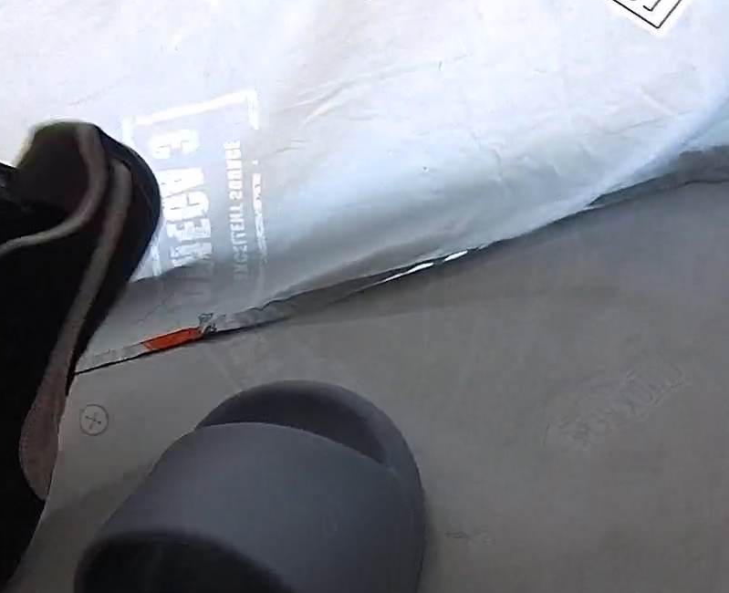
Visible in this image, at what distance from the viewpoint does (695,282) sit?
337 mm

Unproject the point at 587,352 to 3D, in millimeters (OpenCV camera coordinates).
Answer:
(105, 24, 311)

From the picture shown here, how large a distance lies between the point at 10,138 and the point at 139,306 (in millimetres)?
144

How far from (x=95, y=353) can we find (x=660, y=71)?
1.283 feet

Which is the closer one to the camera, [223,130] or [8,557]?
[8,557]

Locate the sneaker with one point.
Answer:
(20, 378)

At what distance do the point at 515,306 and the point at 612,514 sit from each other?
14.3 cm

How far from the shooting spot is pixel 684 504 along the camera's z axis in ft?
0.742

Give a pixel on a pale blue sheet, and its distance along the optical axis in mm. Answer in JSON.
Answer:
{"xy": [386, 67], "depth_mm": 375}

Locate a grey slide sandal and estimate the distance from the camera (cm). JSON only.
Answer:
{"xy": [257, 534], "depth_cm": 17.9}

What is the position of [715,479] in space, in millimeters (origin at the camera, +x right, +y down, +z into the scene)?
(135, 64, 231)

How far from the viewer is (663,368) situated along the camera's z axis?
29.0 centimetres

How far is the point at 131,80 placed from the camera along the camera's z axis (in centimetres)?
37.5

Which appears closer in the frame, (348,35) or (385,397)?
(385,397)

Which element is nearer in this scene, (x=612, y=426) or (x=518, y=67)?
(x=612, y=426)

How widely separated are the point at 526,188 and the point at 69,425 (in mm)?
303

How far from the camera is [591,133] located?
382 mm

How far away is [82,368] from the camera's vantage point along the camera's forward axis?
0.420 metres

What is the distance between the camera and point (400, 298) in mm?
388

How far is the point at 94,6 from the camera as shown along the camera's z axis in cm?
34.7
